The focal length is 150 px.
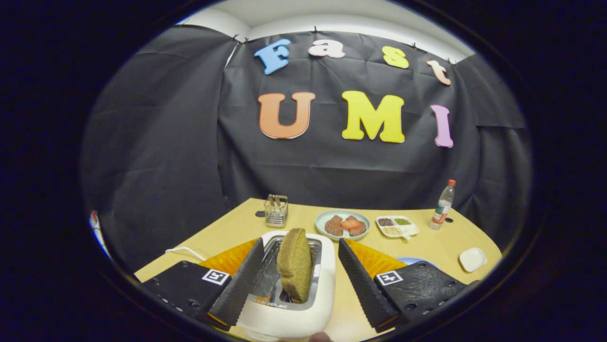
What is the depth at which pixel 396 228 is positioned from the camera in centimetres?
45.5

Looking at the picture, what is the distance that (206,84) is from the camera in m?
0.587

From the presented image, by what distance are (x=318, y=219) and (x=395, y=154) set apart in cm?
56.4

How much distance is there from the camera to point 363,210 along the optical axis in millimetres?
672

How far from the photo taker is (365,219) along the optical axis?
20.97 inches

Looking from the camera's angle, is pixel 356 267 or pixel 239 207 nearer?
pixel 356 267

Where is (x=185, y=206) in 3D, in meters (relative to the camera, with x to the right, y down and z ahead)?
(-0.644, 0.198, 0.585)

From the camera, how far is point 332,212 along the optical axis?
1.991 feet

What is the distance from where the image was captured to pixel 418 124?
66.4 centimetres

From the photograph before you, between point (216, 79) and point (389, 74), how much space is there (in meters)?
1.075

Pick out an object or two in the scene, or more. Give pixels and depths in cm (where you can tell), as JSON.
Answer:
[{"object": "small white dish", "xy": [472, 259]}, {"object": "blue plate", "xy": [413, 260], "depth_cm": 24.9}, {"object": "white toaster", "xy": [285, 315]}, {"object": "pale green plate", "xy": [342, 218], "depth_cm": 57.3}, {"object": "bottle", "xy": [443, 205]}, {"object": "small metal rack", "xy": [276, 210], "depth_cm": 49.9}]

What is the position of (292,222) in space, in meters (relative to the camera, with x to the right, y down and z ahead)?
(-0.058, 0.213, 0.557)

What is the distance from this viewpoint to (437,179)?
696mm

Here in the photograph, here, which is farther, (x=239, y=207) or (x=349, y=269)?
(x=239, y=207)

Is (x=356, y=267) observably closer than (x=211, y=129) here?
Yes

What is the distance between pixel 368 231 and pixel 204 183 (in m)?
0.853

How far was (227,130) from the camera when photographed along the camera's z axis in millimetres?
776

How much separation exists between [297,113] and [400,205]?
845 mm
